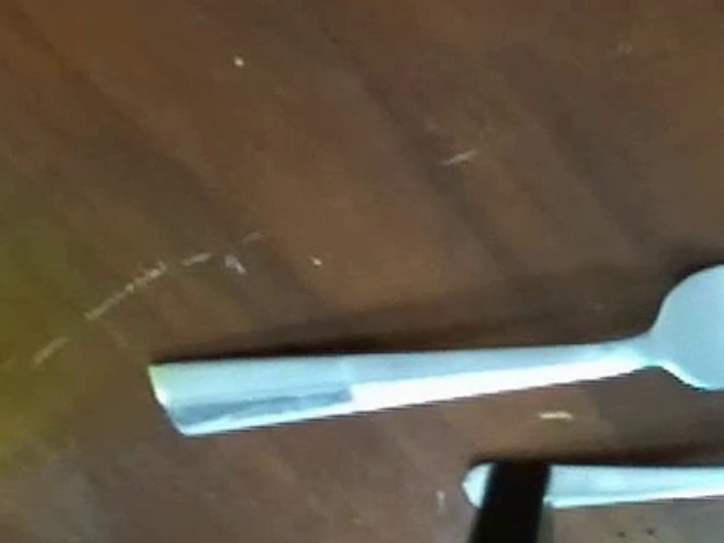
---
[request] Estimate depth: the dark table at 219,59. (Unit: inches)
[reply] 11.1
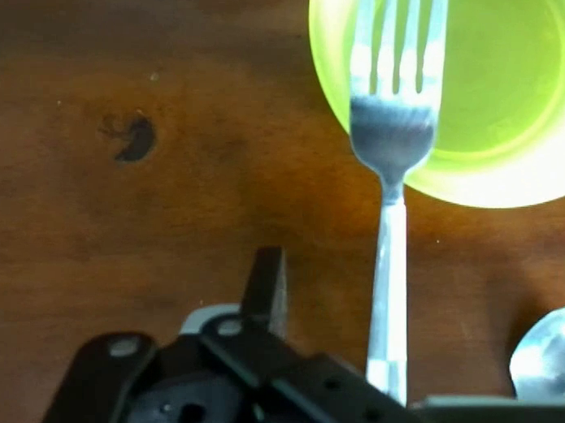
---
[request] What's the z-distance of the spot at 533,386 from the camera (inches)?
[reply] 9.2
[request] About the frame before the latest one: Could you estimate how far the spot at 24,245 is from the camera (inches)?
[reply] 12.8
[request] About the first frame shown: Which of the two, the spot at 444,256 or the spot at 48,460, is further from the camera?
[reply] spot at 48,460
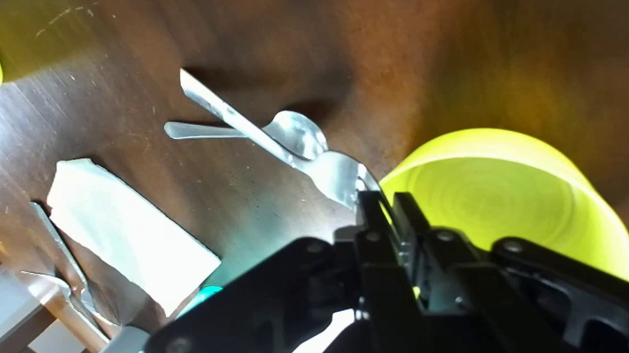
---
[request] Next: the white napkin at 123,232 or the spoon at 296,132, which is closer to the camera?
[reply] spoon
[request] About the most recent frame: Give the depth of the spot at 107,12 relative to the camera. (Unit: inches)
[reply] 10.1
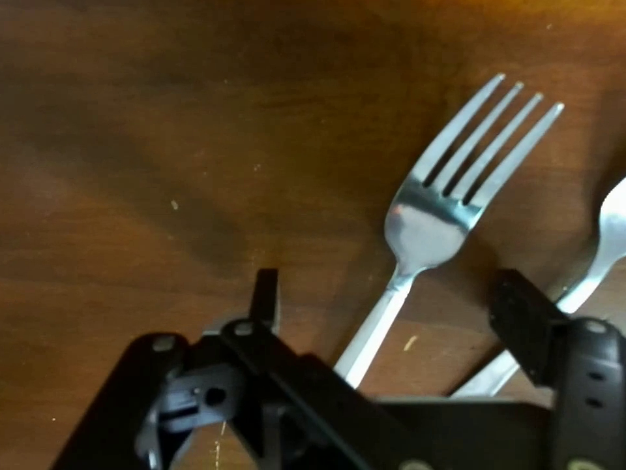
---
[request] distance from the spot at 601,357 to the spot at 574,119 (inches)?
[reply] 3.2
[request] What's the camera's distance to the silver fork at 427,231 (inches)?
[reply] 6.5
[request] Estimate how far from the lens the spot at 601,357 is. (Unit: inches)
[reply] 4.1
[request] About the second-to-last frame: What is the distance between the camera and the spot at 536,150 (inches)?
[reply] 7.1
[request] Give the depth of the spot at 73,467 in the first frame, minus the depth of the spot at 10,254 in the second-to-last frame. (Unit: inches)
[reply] -7.9
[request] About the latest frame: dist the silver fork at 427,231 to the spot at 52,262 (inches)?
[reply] 5.4
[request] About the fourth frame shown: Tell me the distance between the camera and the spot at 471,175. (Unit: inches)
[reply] 6.2
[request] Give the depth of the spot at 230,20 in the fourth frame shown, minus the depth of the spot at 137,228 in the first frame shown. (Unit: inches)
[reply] -6.4
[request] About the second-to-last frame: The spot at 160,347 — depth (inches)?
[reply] 3.3
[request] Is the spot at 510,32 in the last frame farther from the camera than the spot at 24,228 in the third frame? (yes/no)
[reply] No.
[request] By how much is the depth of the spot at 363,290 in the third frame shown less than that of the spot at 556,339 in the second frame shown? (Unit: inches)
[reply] 5.4
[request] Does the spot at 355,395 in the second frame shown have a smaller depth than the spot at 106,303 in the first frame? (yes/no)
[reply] Yes.
